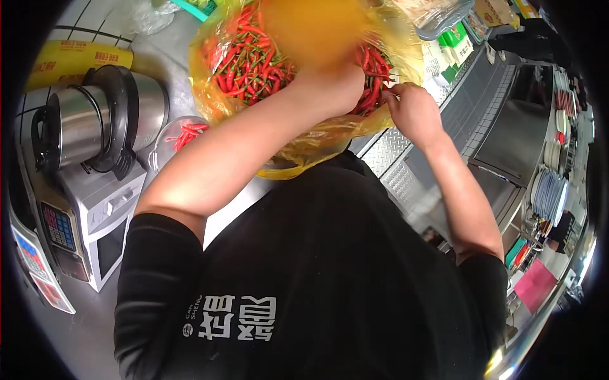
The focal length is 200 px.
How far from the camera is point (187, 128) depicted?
12.94 inches

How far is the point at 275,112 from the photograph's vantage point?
0.196 metres

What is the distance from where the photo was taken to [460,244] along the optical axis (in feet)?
0.764

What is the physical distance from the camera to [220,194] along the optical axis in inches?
7.83

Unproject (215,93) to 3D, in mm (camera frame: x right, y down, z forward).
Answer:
(-139, -147, 254)

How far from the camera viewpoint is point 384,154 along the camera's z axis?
1.244 m

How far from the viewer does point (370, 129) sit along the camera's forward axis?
1.021 ft

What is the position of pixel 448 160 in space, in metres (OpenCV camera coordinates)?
(0.218, -0.042, 0.235)

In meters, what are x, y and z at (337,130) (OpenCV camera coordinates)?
(0.053, -0.094, 0.302)

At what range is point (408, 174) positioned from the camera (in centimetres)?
133.6

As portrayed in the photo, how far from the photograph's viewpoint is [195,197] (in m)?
0.189

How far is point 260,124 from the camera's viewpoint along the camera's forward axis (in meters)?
0.194

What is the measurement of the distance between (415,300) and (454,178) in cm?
106.6
